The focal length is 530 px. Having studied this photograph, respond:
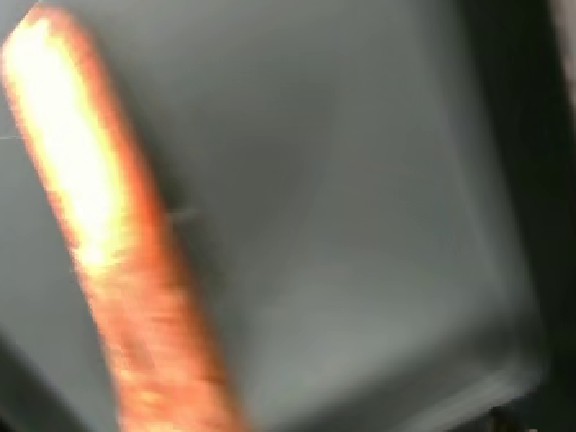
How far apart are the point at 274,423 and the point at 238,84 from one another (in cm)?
11.9

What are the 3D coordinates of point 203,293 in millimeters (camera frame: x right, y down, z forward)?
(-26, 24, 158)

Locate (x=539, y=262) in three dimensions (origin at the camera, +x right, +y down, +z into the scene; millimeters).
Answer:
(73, 14, 163)

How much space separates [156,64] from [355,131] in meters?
0.057

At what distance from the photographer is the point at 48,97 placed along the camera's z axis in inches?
4.65

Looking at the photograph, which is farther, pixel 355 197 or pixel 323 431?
pixel 323 431

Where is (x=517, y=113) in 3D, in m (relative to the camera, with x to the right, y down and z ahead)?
(0.055, -0.025, 0.137)

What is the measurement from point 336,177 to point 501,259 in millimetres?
67

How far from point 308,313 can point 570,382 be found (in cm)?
9.0

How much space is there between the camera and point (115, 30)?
0.127 meters

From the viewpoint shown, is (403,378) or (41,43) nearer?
(41,43)

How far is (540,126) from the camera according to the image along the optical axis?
0.131 metres

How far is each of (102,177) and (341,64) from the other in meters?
0.069

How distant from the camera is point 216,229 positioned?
151mm

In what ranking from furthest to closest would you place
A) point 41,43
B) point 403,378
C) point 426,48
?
point 403,378, point 426,48, point 41,43

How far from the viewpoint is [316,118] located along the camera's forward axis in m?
0.148

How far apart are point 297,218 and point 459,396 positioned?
0.337ft

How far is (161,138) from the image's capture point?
0.138 m

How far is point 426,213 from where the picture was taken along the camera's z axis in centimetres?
16.9

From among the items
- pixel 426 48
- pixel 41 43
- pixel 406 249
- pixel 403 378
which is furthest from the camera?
pixel 403 378

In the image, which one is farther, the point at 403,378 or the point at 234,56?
the point at 403,378

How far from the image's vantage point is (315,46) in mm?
141

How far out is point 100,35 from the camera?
12.6 cm
